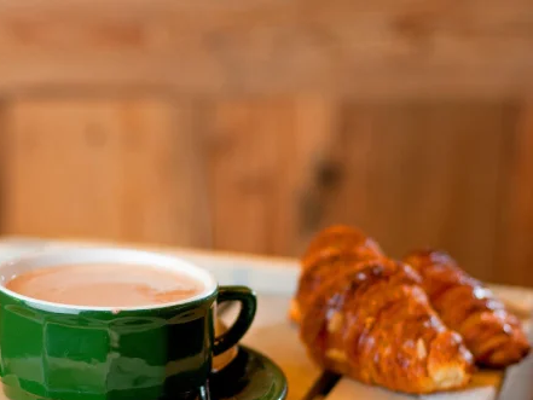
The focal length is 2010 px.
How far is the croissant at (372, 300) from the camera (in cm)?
94.2
